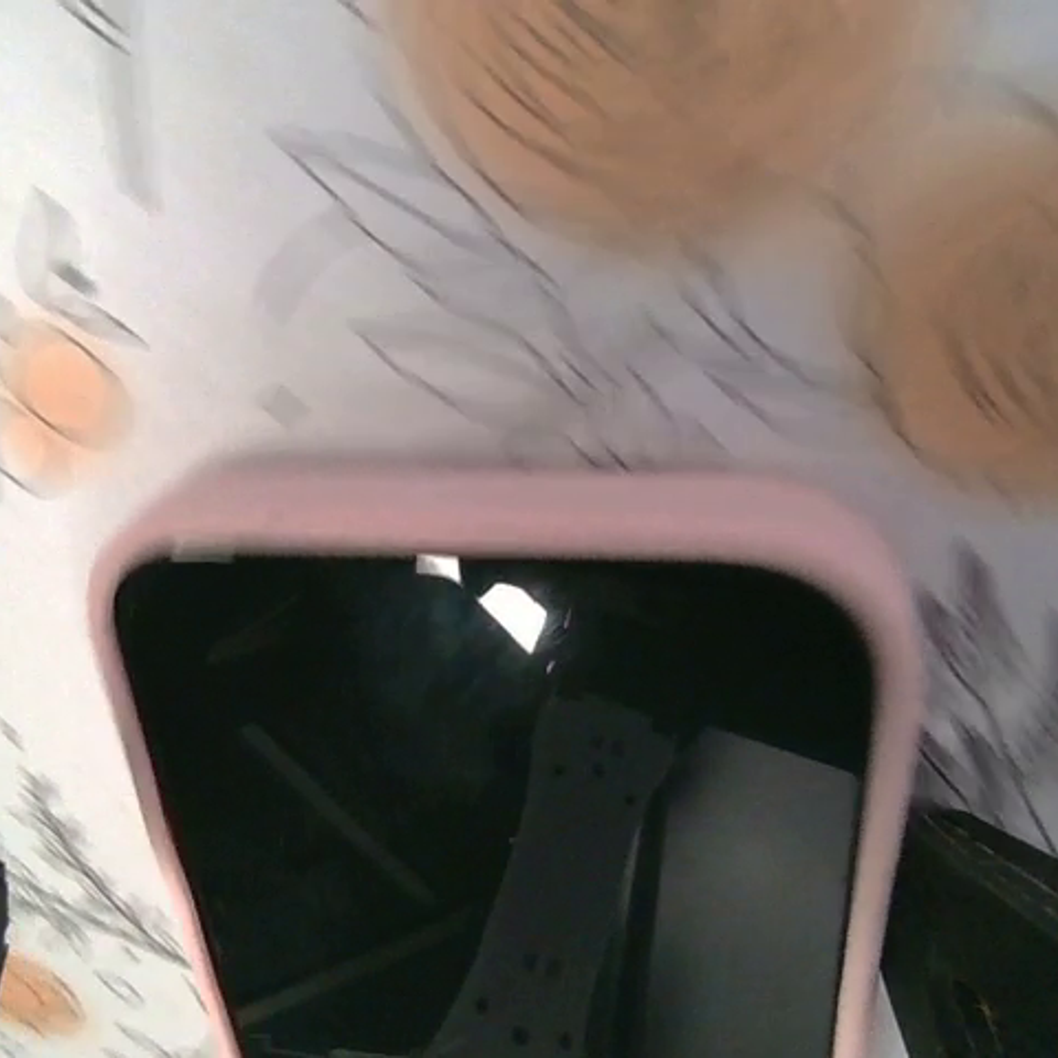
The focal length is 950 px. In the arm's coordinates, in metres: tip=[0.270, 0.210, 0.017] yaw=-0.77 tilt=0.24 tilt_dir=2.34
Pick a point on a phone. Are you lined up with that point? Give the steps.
Phone: pixel (516, 704)
Going straight down, the gripper lands at: (467, 832)
Offset right in the image: about 0.005 m
Offset up in the image: about 0.016 m
Image right, in the arm's axes = (cos(yaw), sin(yaw)) = (cos(-0.77), sin(-0.77)) = (0.718, -0.696)
Image up, in the arm's axes = (-sin(yaw), cos(yaw)) = (0.696, 0.718)
Move = offset right * image right + offset up * image up = 0.005 * (0.718, -0.696) + 0.016 * (0.696, 0.718) = (0.015, 0.008) m
New position = tip + move = (0.270, 0.210) + (0.015, 0.008) = (0.285, 0.218) m
Distance to move = sqrt(0.015^2 + 0.008^2) = 0.017 m
Lined up (within 0.02 m)? 0.017 < 0.02, so yes
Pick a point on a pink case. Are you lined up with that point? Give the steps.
Pink case: pixel (699, 516)
Going straight down, the gripper lands at: (467, 832)
Offset right in the image: about 0.021 m
Offset up in the image: about 0.037 m
Image right, in the arm's axes = (cos(yaw), sin(yaw)) = (cos(-0.77), sin(-0.77)) = (0.718, -0.696)
Image up, in the arm's axes = (-sin(yaw), cos(yaw)) = (0.696, 0.718)
Move = offset right * image right + offset up * image up = 0.021 * (0.718, -0.696) + 0.037 * (0.696, 0.718) = (0.041, 0.012) m
New position = tip + move = (0.270, 0.210) + (0.041, 0.012) = (0.311, 0.222) m
Distance to move = sqrt(0.041^2 + 0.012^2) = 0.043 m
Lined up (within 0.02 m)? 0.043 >= 0.02, so no
